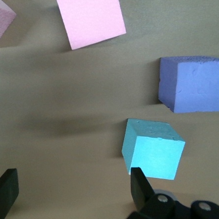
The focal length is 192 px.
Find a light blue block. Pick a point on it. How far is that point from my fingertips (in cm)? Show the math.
Where the fingertips would meet: pixel (74, 170), depth ≈ 16.4 cm
Light blue block: pixel (153, 148), depth ≈ 23.9 cm
Ahead = object depth − fingertip depth = 23.9 − 16.4 = 7.5 cm
Right of the fingertips ≈ 9.4 cm
Down from the fingertips ≈ 0.0 cm
Straight-line distance = √(ahead² + right² + down²) = √(7.5² + 9.4² + 0.0²) = 12.0 cm
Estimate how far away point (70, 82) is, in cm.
27.6
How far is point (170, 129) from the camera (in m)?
0.266
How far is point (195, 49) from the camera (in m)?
0.259
